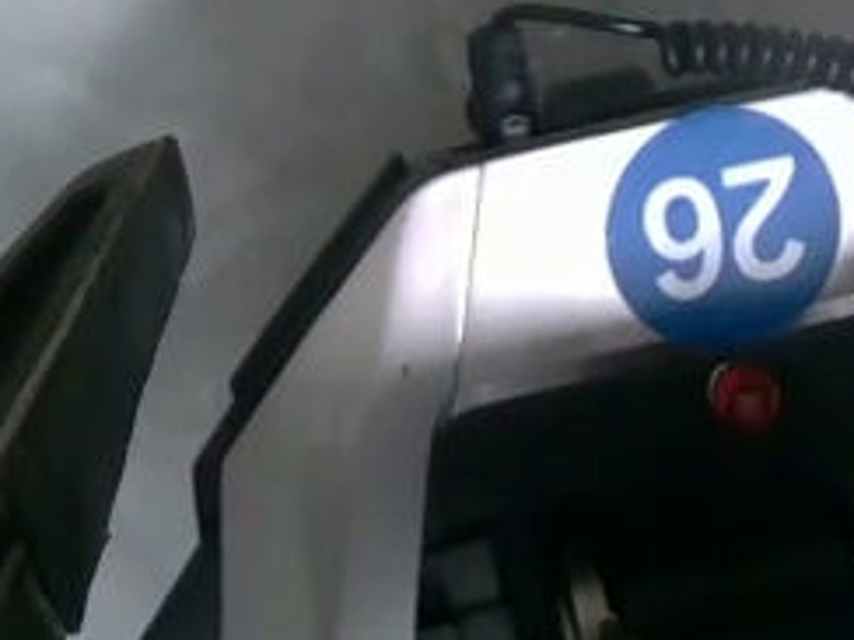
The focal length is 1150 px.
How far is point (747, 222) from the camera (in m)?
0.459
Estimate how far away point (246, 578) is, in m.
0.463
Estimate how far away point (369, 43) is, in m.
0.629
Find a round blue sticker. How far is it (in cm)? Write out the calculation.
Pixel: (726, 197)
Edge pixels: (722, 110), (722, 344)
Span in the image = 344 - 110 = 234 px
Real span: about 9.5 cm
Distance = focal length * real span / span in the image = 1150 * 9.5 / 234 = 46.7 cm
